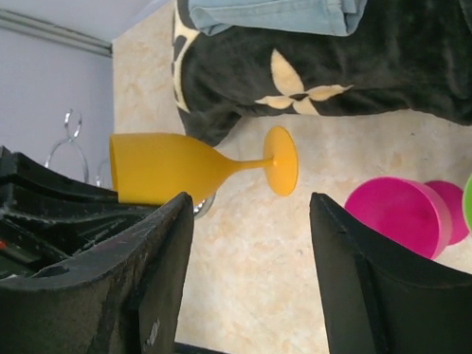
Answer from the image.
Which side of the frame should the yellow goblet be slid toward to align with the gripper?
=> right
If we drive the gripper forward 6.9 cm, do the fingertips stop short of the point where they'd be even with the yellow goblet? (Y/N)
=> Y
